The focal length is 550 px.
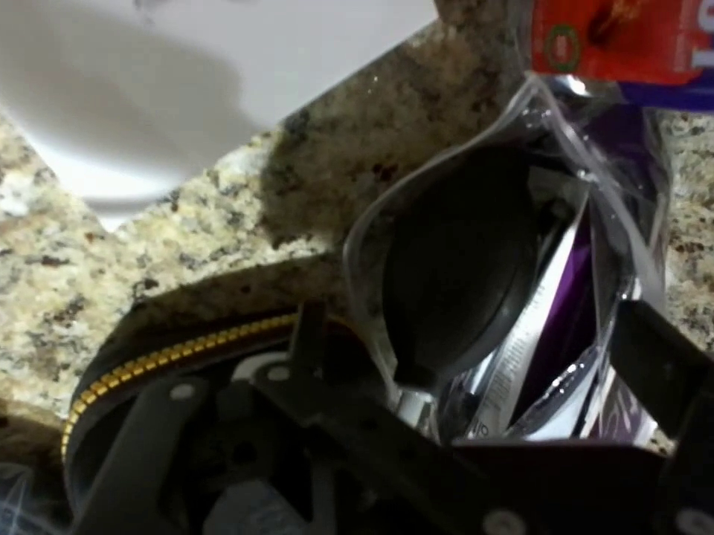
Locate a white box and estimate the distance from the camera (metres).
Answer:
(154,82), 0.120 metres

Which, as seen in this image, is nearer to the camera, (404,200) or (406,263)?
(406,263)

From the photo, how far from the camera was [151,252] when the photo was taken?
18.0 centimetres

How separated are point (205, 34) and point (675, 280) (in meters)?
0.231

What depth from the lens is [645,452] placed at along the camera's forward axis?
9.4cm

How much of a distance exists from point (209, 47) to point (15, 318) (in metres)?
0.108

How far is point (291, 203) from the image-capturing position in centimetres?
19.5

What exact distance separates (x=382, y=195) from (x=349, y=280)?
0.035 m

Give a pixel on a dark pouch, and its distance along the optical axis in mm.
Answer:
(180,358), 164 mm

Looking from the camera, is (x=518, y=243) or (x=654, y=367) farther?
(x=518, y=243)

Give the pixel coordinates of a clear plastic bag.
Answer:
(626, 215)

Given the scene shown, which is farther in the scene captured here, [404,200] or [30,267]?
[404,200]

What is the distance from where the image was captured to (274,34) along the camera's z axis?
0.126 meters

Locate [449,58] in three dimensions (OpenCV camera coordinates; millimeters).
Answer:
(34, -77, 201)

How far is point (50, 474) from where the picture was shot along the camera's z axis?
0.186 m

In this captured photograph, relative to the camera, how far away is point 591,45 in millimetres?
172

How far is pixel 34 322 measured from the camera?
0.173 m

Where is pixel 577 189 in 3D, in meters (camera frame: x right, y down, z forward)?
(0.077, -0.027, 0.188)

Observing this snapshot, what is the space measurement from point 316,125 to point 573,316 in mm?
112

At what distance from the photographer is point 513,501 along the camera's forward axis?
7.3cm
